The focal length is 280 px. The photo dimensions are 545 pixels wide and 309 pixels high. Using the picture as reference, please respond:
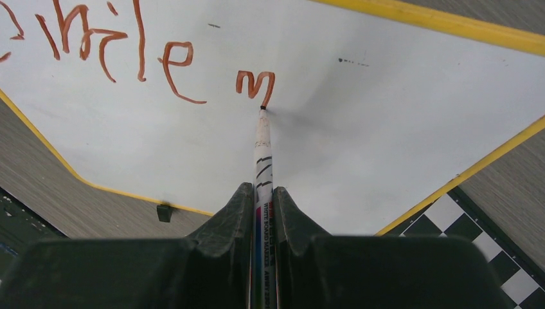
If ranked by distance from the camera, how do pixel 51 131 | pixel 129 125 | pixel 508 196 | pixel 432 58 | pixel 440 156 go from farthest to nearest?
pixel 508 196 > pixel 51 131 > pixel 129 125 > pixel 440 156 > pixel 432 58

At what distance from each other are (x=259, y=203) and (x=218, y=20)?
0.088 m

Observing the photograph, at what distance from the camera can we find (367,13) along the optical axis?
4.58 inches

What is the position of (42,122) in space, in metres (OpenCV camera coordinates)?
(-0.195, -0.030, 0.236)

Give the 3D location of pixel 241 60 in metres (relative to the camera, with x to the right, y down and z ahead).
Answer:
(-0.014, -0.052, 0.147)

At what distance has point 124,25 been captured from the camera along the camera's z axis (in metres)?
0.142

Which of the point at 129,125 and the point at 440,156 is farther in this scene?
the point at 129,125

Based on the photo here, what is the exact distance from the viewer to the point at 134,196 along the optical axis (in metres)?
0.338

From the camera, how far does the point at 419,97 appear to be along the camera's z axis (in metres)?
0.145

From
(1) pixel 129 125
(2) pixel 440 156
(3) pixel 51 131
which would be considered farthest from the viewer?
(3) pixel 51 131

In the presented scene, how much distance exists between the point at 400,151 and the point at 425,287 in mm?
167

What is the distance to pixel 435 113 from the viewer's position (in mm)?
151

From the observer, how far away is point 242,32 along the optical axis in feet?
0.438

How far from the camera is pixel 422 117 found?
15.5 cm

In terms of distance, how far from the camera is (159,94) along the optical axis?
0.590 feet

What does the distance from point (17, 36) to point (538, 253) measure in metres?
0.576

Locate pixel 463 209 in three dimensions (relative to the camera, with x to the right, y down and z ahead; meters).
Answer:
(0.238, 0.063, 0.338)

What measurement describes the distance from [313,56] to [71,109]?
0.190 m

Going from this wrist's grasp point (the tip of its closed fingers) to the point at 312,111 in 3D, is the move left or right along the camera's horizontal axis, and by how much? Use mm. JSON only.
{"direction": "right", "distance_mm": 29}

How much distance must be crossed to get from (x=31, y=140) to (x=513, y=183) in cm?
62.3

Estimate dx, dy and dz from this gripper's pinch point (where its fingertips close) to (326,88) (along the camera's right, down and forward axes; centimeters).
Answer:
(3.5, -5.6, 0.2)

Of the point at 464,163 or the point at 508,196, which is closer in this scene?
the point at 464,163

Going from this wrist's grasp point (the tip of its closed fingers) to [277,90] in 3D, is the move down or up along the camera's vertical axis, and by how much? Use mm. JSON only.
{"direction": "up", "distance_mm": 57}

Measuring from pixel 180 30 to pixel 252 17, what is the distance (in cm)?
3.9

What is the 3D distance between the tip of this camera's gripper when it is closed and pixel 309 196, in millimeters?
115

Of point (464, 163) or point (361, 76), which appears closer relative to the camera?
point (361, 76)

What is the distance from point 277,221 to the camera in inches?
3.90
